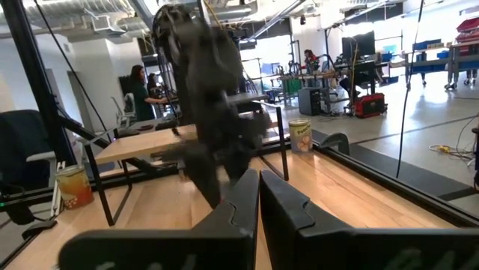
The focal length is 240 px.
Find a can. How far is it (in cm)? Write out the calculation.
Position in the image: (300, 124)
Edge pixels: (299, 119), (302, 152)
Span in pixels = √((302 − 299)² + (152 − 119)²) = 33 px
Physical span ≈ 10.0 cm
Distance = focal length × physical span ÷ span in pixels = 240 × 10.0 ÷ 33 = 72.7 cm
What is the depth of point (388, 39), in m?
4.63
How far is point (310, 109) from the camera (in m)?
5.07
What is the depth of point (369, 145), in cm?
309.9
